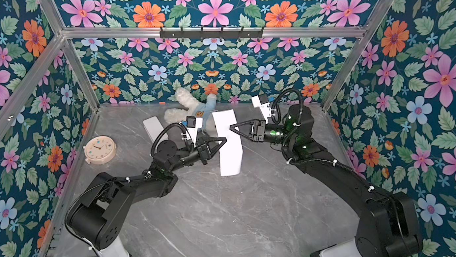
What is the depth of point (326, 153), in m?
0.615
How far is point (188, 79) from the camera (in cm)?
114.4
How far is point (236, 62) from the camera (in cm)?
107.9
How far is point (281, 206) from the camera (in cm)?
90.2
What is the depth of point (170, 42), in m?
0.997
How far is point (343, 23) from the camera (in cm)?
93.8
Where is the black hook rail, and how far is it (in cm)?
(182, 34), 93.5 cm
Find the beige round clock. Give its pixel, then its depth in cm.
(99, 149), 102.4 cm
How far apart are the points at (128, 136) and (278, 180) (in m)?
0.682
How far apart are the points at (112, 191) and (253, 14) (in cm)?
78.9
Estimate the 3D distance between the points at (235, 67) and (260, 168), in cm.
46.4
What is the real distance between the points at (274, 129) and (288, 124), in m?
0.052
